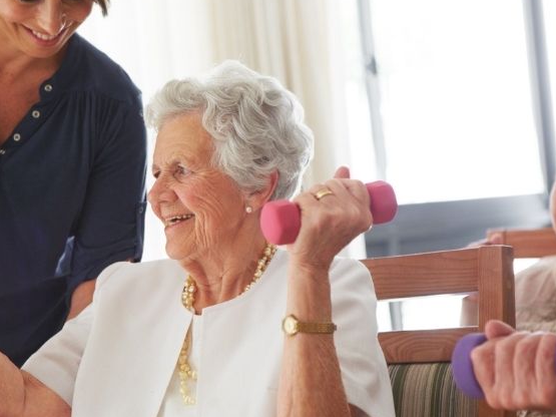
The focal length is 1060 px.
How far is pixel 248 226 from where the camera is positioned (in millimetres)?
1728

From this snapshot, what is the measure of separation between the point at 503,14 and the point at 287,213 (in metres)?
4.45

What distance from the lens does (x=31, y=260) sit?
191cm

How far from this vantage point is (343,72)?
13.6 ft

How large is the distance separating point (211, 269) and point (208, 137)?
0.22 m

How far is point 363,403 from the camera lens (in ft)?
4.86

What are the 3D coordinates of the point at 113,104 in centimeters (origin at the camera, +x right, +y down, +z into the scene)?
(-31, -20, 198)

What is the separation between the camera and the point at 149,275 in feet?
5.99

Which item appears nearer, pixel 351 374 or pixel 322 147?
pixel 351 374

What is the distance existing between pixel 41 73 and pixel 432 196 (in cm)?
342

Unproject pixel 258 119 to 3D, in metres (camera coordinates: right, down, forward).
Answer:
(-0.03, -0.14, 1.72)

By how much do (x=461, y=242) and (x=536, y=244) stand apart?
1840 millimetres

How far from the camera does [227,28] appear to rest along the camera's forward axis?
3737mm

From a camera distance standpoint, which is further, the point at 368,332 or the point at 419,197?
the point at 419,197

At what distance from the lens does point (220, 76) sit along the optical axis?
5.75 ft

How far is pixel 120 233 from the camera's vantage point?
1986mm

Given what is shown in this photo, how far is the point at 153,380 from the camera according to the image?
1673 mm

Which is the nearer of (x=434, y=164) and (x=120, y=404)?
(x=120, y=404)

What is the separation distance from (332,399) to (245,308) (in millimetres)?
288

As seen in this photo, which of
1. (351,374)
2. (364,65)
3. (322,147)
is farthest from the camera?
(364,65)

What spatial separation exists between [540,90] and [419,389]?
4171mm

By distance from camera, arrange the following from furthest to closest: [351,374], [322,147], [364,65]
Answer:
[364,65] → [322,147] → [351,374]

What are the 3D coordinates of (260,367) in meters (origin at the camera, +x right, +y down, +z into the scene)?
(-0.03, 0.24, 1.59)
